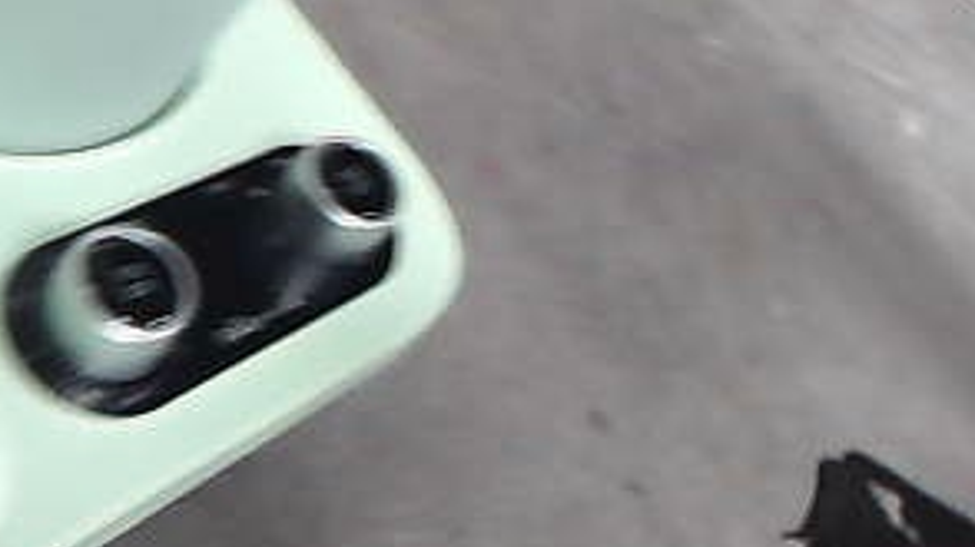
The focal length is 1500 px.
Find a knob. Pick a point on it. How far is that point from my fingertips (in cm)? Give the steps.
Where the fingertips would meet: pixel (378, 509), depth ≈ 12.3 cm
Knob: pixel (124, 293), depth ≈ 36.2 cm
Forward = object depth − fingertip depth = 36.2 − 12.3 = 23.9 cm
Right of the fingertips ≈ -5.9 cm
Down from the fingertips ≈ 0.6 cm
Distance = √(forward² + right² + down²) = √(23.9² + (-5.9)² + 0.6²) = 24.6 cm
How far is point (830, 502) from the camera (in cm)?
12.1
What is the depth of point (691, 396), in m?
0.558
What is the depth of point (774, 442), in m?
0.565
